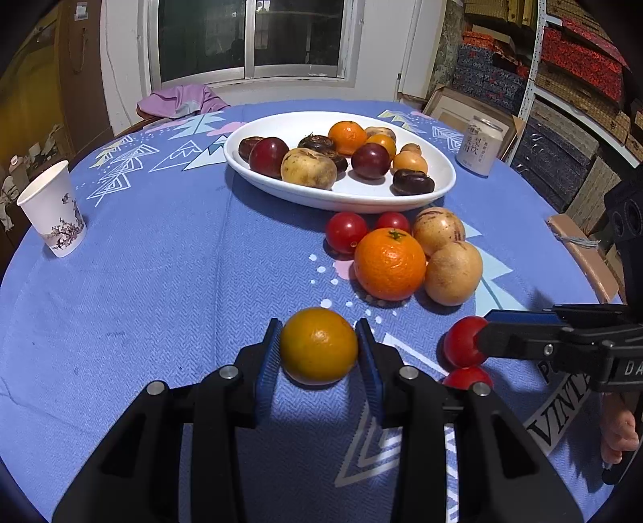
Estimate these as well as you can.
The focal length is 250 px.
the depth at the plate located at (442, 189)?
=> 7.3 inches
Between the counter located at (161, 282) and the surface at (312, 457), what's closest to the camera?
=> the surface at (312, 457)
In this picture, how far from the camera is the surface at (283, 414)?
=> 4.1 inches
Which has the lower depth value, the surface at (521, 218) or the surface at (319, 168)?
=> the surface at (319, 168)
